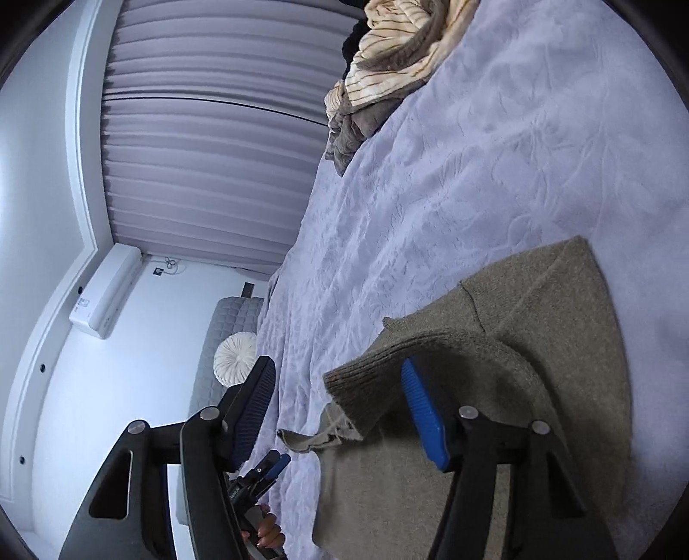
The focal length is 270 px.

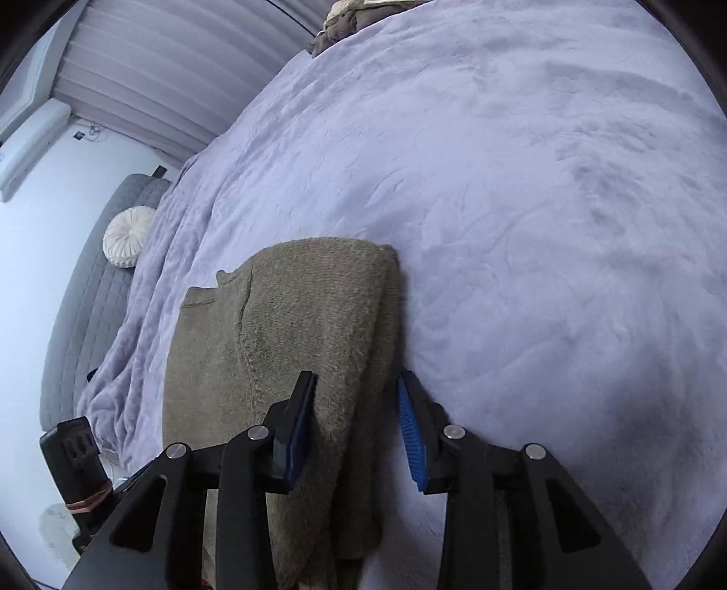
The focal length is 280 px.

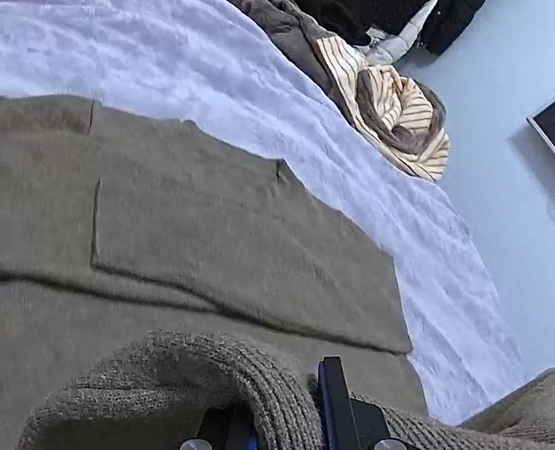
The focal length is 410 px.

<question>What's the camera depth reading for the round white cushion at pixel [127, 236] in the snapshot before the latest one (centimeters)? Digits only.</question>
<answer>101</answer>
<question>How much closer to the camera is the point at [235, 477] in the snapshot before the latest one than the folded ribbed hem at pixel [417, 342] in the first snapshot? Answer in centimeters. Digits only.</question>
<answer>8</answer>
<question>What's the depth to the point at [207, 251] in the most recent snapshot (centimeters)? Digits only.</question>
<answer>33</answer>
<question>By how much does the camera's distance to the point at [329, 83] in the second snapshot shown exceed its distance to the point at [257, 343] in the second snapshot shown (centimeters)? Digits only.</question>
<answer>19</answer>
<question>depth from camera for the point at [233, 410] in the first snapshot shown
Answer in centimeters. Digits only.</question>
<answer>8</answer>
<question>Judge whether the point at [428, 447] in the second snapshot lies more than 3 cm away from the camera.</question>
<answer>yes</answer>
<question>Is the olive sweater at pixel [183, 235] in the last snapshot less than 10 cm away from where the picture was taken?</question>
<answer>no</answer>
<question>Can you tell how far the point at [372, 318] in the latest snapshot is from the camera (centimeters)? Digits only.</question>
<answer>44</answer>
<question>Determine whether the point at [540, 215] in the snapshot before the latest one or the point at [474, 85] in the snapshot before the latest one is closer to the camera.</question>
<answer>point at [540, 215] in the snapshot before the latest one</answer>
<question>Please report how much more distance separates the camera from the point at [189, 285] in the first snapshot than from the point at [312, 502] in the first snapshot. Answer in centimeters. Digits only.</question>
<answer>168</answer>
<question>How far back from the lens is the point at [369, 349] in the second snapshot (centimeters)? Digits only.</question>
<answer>11</answer>
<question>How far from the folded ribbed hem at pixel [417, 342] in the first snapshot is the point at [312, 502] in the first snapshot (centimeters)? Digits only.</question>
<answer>50</answer>
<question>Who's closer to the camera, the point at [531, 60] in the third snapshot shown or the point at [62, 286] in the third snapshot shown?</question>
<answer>point at [62, 286] in the third snapshot shown</answer>
